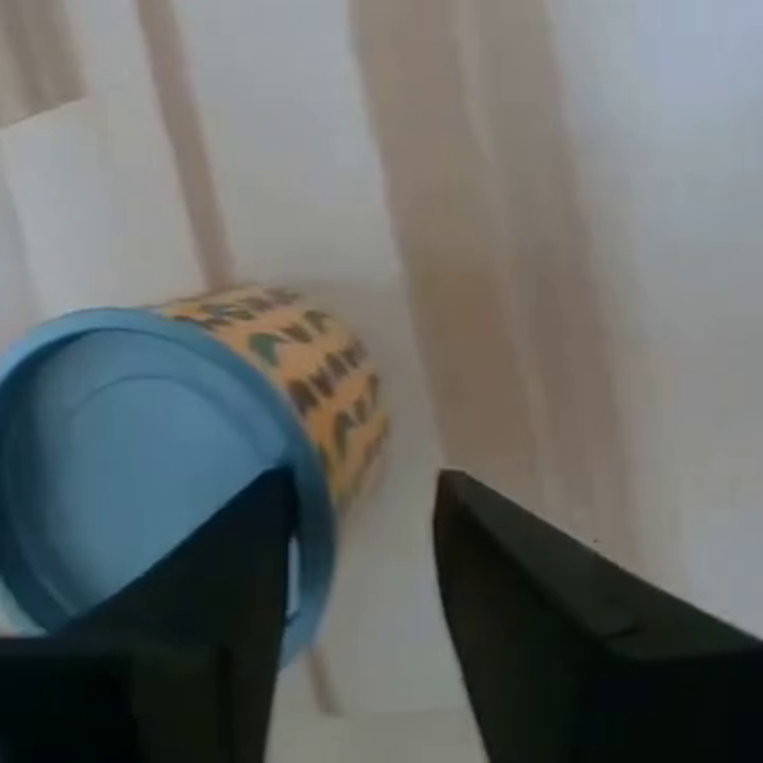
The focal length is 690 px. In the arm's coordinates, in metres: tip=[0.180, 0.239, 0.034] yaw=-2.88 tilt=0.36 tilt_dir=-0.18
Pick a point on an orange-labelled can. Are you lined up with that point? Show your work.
Orange-labelled can: at (166, 444)
Where the gripper would land: (367, 502)
Gap right in the picture ≈ -0.027 m
Gap up in the picture ≈ 0.011 m
Picture right, in the arm's axes = (cos(yaw), sin(yaw)) = (cos(-2.88), sin(-2.88)) = (-0.966, -0.259)
Picture up, in the arm's axes = (-sin(yaw), cos(yaw)) = (0.259, -0.966)
Move = gap right × picture right + gap up × picture up = -0.027 × (-0.966, -0.259) + 0.011 × (0.259, -0.966) = (0.029, -0.004) m
Goal = tip + move = (0.180, 0.239) + (0.029, -0.004) = (0.209, 0.235) m
Length of the move = √(0.029² + (-0.004)²) = 0.029 m
Lined up (within 0.02 m)? 0.029 ≥ 0.02, so no
